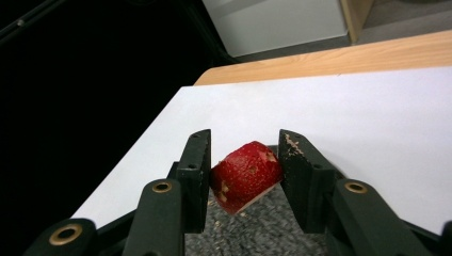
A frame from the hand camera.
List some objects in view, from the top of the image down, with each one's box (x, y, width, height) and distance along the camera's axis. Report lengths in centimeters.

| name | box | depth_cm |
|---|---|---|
| white cabinet | [203, 0, 145, 57] | 158.0 |
| white paper sheet | [72, 67, 380, 168] | 23.2 |
| gray speckled plate | [185, 186, 142, 70] | 22.7 |

